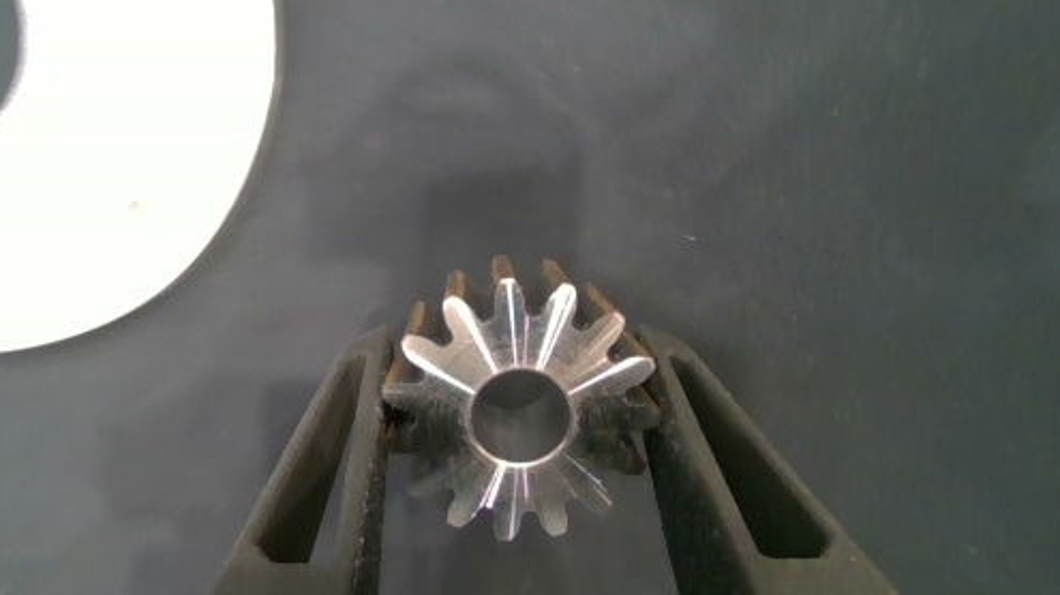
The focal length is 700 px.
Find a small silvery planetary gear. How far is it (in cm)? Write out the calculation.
Location: (544, 373)
Edges: (396, 361), (630, 433)
Size in pixels = √((630 − 396)² + (433 − 361)²) = 245 px
Actual size ≈ 3.6 cm
Depth = focal length × actual size ÷ size in pixels = 700 × 3.6 ÷ 245 = 10.3 cm
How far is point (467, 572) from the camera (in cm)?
17.7
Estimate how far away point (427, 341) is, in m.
0.11
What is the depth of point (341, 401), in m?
0.10
